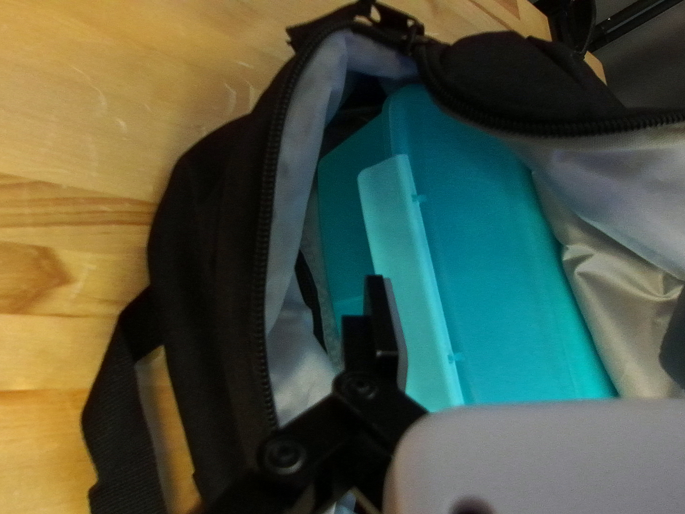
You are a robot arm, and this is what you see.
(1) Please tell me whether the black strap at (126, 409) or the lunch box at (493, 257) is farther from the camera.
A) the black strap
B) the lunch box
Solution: B)
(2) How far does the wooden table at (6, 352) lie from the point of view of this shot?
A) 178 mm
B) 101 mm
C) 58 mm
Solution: A)
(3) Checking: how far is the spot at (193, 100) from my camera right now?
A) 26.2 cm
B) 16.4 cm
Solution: A)
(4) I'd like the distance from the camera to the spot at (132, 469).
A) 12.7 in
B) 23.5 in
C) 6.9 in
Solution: C)
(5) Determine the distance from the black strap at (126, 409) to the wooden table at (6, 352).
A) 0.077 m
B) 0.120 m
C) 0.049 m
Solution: C)
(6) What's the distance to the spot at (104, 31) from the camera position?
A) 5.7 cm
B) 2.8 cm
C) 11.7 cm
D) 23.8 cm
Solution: D)
